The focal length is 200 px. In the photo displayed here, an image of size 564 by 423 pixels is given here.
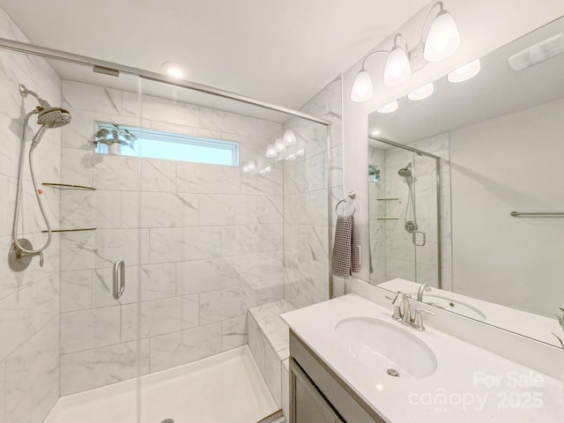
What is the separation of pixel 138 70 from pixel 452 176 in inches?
65.0

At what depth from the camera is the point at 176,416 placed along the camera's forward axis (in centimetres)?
137

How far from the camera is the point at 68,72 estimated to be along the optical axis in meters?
1.33

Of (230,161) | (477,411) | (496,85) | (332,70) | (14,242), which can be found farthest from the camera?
(230,161)

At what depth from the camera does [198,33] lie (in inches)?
44.9

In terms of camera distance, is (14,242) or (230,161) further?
(230,161)

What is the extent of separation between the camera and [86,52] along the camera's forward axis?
1274mm

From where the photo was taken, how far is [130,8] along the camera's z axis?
3.28 ft

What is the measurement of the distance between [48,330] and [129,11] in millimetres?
1911

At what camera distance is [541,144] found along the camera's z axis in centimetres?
67

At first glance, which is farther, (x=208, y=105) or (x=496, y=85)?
(x=208, y=105)

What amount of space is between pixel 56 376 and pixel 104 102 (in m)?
1.91

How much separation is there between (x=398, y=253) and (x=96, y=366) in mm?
2237

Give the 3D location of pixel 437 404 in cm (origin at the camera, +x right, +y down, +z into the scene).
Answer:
(44, 54, 56)

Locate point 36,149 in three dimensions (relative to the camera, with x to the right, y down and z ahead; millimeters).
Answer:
(-1410, -357, 1153)

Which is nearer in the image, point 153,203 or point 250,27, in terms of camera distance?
point 250,27

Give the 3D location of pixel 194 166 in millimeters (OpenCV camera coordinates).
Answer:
(-746, -379, 1708)

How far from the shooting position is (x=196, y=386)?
1.60 m

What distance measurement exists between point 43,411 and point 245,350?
1.30 metres

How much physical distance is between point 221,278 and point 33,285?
1.12m

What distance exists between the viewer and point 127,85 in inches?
57.7

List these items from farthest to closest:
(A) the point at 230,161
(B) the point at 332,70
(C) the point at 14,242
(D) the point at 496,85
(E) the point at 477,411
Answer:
(A) the point at 230,161 > (B) the point at 332,70 > (C) the point at 14,242 > (D) the point at 496,85 > (E) the point at 477,411

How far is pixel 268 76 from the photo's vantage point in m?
1.51
